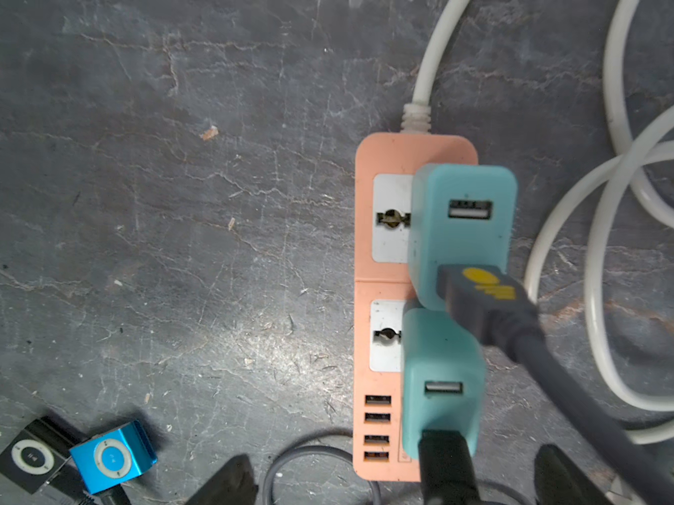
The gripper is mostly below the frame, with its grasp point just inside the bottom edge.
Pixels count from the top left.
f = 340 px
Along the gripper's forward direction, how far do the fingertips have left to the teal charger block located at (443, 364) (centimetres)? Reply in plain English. Only counting the approach direction, the teal charger block located at (443, 364) is forward of the fingertip plane by 2.3cm.
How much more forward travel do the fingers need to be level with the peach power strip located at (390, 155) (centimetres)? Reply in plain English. In the gripper's forward direction, the gap from the tips to the peach power strip located at (390, 155) measures 7.8cm.
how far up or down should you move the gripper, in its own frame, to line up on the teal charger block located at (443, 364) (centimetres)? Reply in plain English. In the wrist view, the vertical jog that puts the tool tip in line with the teal charger block located at (443, 364) is 2.1cm up.
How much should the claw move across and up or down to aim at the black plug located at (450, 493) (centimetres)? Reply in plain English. The sideways and vertical offset from the gripper's axis to the black plug located at (450, 493) is 1.7cm to the right and 0.1cm down.
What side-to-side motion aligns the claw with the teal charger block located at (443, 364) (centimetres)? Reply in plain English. I need to move sideways to line up with the teal charger block located at (443, 364), and the move is 1.7cm to the right.
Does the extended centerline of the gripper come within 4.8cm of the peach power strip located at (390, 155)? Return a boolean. false
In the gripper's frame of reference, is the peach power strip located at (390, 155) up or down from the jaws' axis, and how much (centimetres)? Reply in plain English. The up/down offset of the peach power strip located at (390, 155) from the tool axis, in the tool frame, is 7.3cm up.
